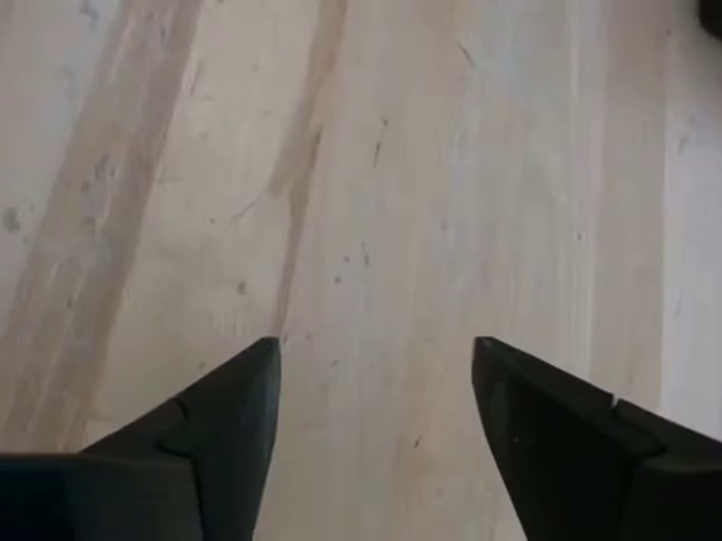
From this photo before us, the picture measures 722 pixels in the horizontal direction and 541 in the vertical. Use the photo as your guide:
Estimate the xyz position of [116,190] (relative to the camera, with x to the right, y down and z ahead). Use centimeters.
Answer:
(-6.8, -2.2, 13.2)

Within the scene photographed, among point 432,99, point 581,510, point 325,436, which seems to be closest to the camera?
point 581,510

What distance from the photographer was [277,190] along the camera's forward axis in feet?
0.511

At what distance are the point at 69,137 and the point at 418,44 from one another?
0.131 metres

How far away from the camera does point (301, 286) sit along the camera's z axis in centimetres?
15.5

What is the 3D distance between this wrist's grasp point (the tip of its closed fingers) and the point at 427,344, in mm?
69

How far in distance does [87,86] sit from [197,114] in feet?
0.100

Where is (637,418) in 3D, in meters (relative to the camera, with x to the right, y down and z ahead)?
(0.039, 0.021, 0.072)

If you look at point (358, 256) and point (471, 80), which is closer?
point (358, 256)

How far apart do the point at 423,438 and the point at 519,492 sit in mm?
83

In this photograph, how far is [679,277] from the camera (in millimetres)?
254

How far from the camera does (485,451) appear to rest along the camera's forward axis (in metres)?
0.181

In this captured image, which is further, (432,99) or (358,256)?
(432,99)

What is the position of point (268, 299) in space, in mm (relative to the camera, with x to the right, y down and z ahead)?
(-29, 9, 149)

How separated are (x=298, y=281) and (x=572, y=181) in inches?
5.53

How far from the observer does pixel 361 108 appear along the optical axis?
176mm

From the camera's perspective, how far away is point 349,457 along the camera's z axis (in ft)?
0.508

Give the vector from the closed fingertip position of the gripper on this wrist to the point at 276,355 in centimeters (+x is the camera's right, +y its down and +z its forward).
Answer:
(-2.1, -0.2, -1.2)

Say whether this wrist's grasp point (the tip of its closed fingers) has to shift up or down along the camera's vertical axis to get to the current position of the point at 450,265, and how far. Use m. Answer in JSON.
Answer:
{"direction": "up", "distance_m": 0.021}

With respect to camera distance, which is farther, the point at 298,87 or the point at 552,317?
the point at 552,317

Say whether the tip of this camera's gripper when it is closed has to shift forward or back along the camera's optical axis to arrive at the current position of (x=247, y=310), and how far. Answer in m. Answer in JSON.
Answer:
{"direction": "forward", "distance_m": 0.036}

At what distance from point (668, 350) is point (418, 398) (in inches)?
5.69

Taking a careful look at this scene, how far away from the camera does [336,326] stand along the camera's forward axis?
0.159 meters

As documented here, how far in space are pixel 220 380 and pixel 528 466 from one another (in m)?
0.054

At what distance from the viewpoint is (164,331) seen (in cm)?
13.3

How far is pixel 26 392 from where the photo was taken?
11.6cm

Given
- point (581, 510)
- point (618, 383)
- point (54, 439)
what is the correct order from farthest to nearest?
point (618, 383)
point (54, 439)
point (581, 510)
